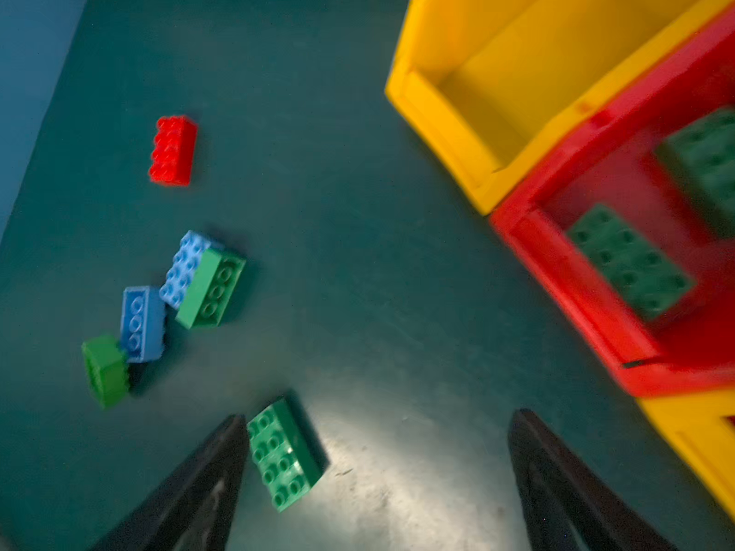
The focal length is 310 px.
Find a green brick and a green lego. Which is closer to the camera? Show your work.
Green brick: at (209, 292), depth ≈ 27.1 cm
Green lego: at (280, 452), depth ≈ 23.8 cm
Depths: 23.8 < 27.1
Closer: green lego
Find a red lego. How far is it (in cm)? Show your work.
Pixel: (176, 136)
Opposite edges: (167, 184), (178, 116)
Apparent size = √((178 − 167)² + (184 − 116)²) = 69 px
True size ≈ 6.7 cm
Distance = focal length × true size ÷ apparent size = 310 × 6.7 ÷ 69 = 30.1 cm
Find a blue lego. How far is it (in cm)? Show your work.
Pixel: (141, 328)
Opposite edges: (120, 323), (164, 325)
Apparent size = √((164 − 120)² + (325 − 323)²) = 44 px
True size ≈ 4.2 cm
Distance = focal length × true size ÷ apparent size = 310 × 4.2 ÷ 44 = 29.6 cm
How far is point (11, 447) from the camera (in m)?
0.366
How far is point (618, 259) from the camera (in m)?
0.179
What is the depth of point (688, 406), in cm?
14.7
